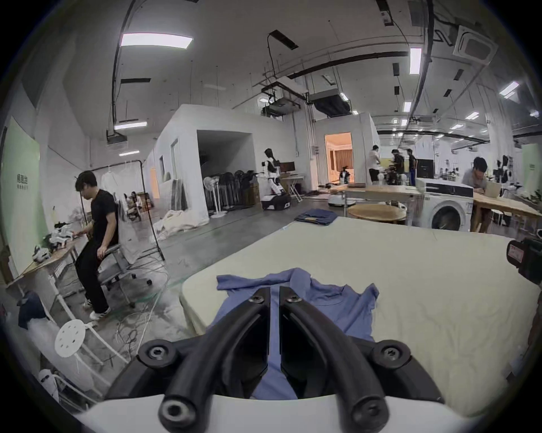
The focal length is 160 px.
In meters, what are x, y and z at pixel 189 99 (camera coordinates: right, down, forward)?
(-3.446, -4.976, 5.049)

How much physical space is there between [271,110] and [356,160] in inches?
146.47

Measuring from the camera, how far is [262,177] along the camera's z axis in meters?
3.88

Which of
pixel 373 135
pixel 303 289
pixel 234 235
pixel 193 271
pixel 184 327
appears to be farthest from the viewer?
pixel 373 135

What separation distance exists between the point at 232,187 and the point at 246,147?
58.37 inches

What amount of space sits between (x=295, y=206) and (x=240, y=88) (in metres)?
5.86

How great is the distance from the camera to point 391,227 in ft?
2.86

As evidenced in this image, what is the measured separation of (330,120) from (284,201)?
14.238ft

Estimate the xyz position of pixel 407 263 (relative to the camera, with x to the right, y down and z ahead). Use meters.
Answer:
(0.568, 0.193, 0.494)

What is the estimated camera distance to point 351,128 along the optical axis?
5.08 meters

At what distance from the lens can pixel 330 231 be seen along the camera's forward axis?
91.7cm

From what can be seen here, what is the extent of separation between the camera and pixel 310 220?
3.540 feet

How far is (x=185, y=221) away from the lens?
123.56 inches

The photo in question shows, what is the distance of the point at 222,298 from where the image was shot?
46.9cm

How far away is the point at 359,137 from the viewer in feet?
16.50

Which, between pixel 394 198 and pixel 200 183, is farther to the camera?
pixel 200 183

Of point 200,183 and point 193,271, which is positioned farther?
point 200,183

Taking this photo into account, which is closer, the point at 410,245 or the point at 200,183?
the point at 410,245

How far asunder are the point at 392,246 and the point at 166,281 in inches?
78.46

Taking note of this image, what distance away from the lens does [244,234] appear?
2616 mm

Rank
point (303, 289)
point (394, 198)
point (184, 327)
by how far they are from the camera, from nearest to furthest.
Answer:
point (303, 289), point (184, 327), point (394, 198)

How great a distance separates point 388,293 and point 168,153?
18.114ft

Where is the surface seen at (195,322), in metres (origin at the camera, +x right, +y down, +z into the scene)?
(-0.247, 0.346, 0.415)
